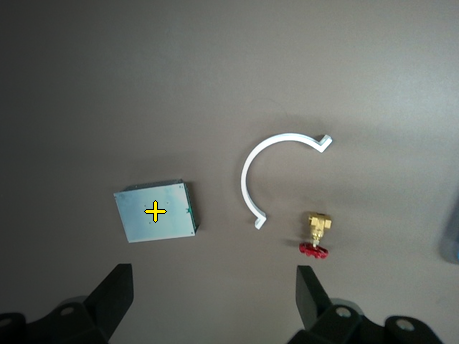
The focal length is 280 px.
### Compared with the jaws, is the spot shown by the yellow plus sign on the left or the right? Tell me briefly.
Left, that's it.

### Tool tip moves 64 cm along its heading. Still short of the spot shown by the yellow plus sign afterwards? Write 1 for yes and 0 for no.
0

